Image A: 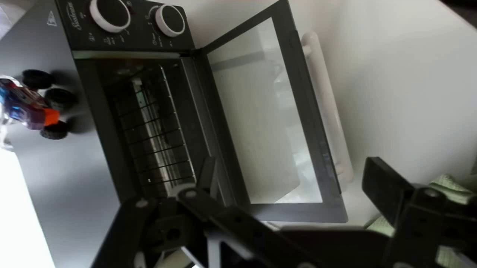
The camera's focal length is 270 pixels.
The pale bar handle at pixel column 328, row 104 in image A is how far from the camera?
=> 350mm.
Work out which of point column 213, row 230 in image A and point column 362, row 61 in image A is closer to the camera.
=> Point column 213, row 230 in image A.
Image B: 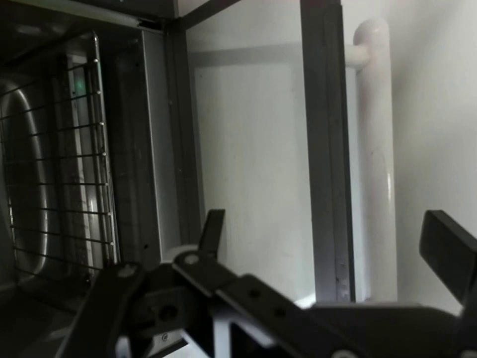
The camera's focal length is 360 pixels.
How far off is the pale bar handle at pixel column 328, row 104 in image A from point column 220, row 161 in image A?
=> 192mm.
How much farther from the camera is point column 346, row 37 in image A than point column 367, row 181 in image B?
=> 140mm.
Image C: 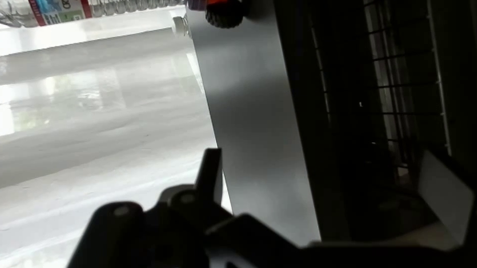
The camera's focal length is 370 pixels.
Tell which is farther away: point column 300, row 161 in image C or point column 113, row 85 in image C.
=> Point column 113, row 85 in image C.
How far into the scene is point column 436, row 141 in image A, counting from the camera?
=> 332mm.
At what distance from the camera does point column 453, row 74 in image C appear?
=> 278mm.
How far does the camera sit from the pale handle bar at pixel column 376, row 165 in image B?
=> 219mm.
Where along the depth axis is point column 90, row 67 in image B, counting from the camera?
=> 384mm.
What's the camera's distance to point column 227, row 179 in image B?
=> 333mm.
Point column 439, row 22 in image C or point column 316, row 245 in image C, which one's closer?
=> Point column 316, row 245 in image C.
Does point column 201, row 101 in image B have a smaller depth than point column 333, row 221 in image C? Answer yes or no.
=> No.
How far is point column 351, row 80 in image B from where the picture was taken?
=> 219mm.
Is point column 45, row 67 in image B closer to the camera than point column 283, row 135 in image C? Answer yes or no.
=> No.
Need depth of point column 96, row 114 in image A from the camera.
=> 304mm.
